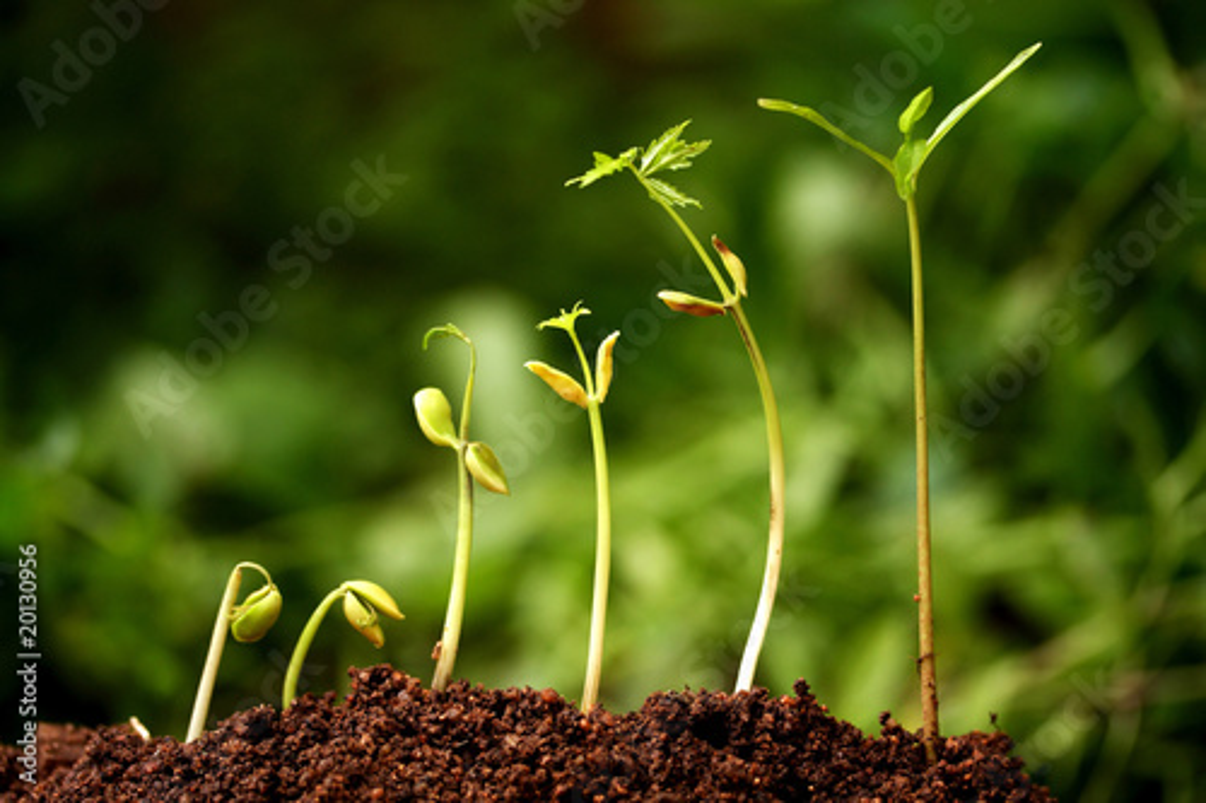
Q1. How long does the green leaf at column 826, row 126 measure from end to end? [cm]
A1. 2.5 centimeters.

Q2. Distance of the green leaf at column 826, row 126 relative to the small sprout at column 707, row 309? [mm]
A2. 39 millimeters.

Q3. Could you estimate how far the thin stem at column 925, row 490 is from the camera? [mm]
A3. 324 millimeters.

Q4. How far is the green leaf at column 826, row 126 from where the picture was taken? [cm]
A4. 32.4 centimeters.

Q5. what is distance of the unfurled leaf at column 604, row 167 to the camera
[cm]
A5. 32.4 centimeters.

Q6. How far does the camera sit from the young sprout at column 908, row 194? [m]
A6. 0.323 meters.

